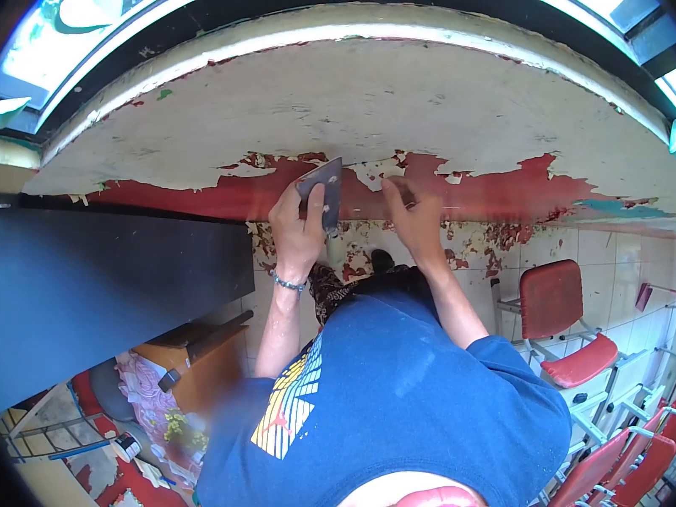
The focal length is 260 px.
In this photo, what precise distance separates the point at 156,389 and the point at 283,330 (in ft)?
3.082

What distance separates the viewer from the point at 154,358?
0.841 meters

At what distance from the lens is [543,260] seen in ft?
4.415

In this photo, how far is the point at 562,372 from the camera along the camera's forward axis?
69.9 cm

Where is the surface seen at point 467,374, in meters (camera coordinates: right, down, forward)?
(0.124, 0.119, 0.209)

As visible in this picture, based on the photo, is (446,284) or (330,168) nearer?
(330,168)

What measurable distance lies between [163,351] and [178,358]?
8.0 centimetres

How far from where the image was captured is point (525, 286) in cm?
98.3

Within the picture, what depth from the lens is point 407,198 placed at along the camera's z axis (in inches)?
15.28

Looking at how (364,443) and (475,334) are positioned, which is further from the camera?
(475,334)

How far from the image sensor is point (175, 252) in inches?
34.28

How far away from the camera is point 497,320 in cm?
134.6

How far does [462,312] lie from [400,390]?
21.6 cm

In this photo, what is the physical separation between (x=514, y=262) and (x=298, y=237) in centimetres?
158.2

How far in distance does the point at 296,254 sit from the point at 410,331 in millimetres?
176

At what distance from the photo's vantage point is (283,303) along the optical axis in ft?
1.189

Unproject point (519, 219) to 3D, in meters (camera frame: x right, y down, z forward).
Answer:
(1.187, -0.224, 1.386)

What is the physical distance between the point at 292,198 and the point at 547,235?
1.831 meters

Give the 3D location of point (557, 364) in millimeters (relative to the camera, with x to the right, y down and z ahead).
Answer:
(973, 503, 764)

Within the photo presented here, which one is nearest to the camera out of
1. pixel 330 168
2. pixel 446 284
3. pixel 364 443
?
pixel 364 443

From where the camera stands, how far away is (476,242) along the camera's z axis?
141.6 cm

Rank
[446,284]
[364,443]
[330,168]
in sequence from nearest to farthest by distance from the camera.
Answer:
[364,443] → [330,168] → [446,284]
